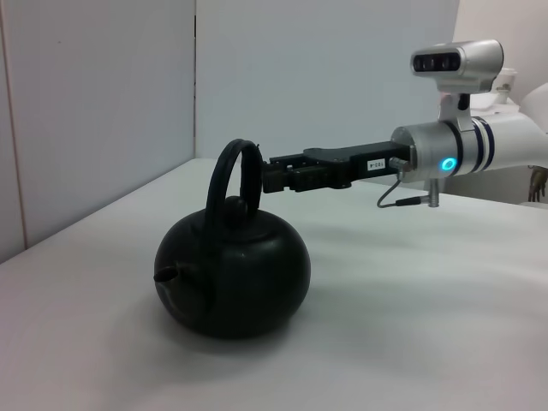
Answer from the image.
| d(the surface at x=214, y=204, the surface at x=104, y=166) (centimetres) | 33 |
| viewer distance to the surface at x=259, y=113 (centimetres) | 87 |
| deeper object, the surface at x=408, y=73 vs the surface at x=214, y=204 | surface at x=408, y=73 |
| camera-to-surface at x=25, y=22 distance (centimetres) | 51 |
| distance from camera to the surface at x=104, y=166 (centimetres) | 68 |
